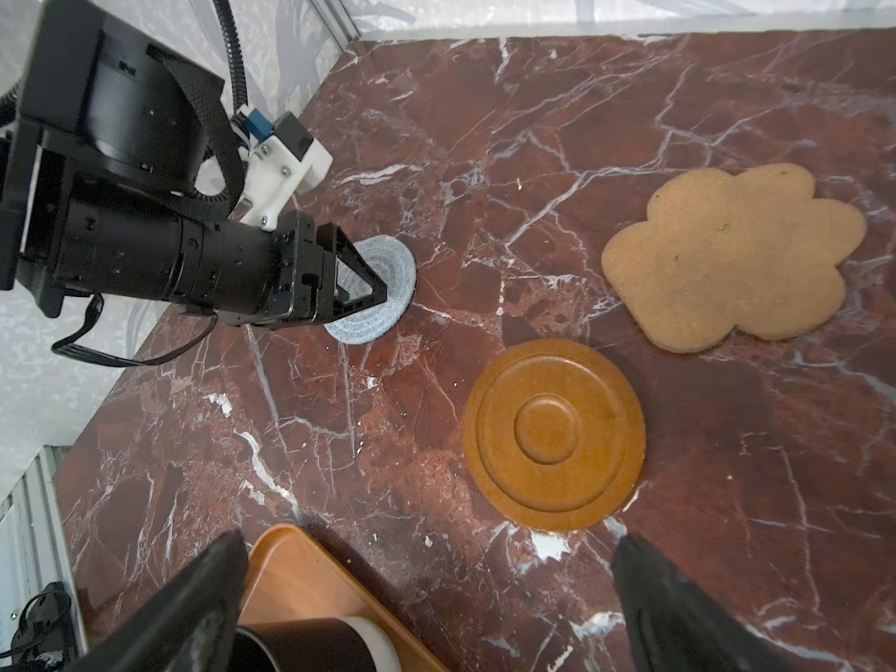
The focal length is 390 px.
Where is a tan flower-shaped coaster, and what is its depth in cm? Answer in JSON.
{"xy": [734, 252], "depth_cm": 23.5}
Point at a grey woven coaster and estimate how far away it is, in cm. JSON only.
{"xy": [386, 254], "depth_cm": 37.3}
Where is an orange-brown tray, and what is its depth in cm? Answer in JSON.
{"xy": [297, 583], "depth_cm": 29.2}
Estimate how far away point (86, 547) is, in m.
0.43
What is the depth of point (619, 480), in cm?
21.5
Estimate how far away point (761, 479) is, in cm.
19.7
